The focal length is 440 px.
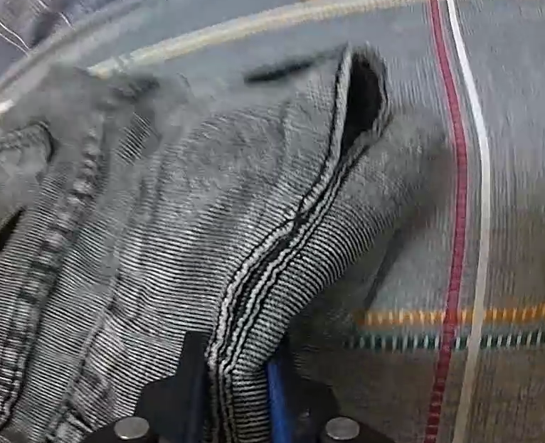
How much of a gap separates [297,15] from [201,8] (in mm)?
102

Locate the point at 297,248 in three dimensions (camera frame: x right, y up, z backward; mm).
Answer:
(7, -7, -117)

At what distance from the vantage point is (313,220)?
121 millimetres

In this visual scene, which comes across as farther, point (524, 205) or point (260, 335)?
point (524, 205)

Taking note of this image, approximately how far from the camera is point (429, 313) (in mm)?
161

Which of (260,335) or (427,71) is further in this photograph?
(427,71)

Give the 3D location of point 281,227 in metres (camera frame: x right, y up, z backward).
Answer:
(0.002, -0.002, -0.120)

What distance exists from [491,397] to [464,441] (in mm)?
19

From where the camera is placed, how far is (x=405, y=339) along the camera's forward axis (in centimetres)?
15.7

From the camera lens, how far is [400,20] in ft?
0.887

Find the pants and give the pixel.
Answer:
(151,210)

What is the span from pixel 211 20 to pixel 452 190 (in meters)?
0.255

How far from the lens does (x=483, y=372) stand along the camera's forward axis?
14.4 centimetres

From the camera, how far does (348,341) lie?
0.531 feet

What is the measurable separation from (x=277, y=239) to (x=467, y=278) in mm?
94

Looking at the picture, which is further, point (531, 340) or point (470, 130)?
point (470, 130)

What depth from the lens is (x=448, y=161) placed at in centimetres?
20.1

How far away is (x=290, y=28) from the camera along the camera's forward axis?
0.301m
